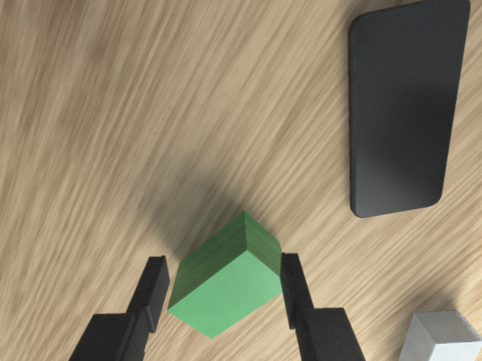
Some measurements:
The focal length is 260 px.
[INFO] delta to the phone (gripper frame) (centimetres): right 11.9, up 8.3 and forward 6.1
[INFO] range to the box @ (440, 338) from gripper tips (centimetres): 23.9
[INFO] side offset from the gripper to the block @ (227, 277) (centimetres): right 0.1
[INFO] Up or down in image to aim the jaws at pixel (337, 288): down
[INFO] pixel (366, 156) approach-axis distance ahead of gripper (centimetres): 6.0
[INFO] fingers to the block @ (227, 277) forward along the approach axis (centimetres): 1.6
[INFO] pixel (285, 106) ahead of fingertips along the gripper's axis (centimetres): 6.9
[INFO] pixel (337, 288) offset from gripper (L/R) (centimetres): right 10.5
